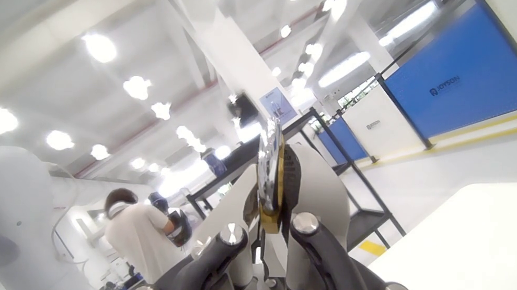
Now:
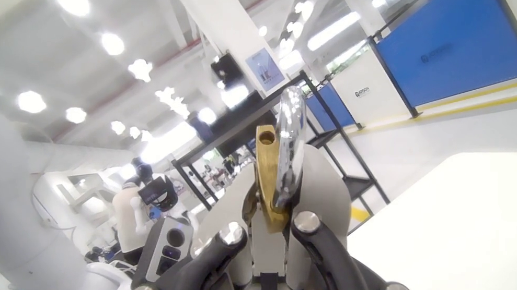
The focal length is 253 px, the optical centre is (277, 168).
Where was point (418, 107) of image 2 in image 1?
[431, 138]
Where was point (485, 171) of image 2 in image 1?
[498, 201]
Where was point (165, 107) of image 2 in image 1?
[183, 144]
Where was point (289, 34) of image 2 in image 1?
[301, 73]
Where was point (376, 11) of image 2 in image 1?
[383, 49]
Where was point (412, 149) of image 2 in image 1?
[428, 180]
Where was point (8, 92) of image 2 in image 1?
[38, 129]
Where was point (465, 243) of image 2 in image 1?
[481, 277]
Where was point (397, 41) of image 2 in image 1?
[405, 77]
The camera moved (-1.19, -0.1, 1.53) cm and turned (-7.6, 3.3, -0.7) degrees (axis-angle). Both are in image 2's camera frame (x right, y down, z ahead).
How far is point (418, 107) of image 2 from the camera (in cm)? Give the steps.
Same point in image 1: (431, 138)
Lens distortion: small
Corrected for the turn = (431, 138) rotated by (7.6, -3.3, 0.7) degrees = (416, 107)
Shift in x = 416 − 418 = -2 px, too small to triangulate
Depth by eye ≈ 307.3 cm
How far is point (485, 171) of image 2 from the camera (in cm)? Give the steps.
Same point in image 1: (498, 201)
Lens distortion: too large to triangulate
Depth by eye ≈ 51.7 cm
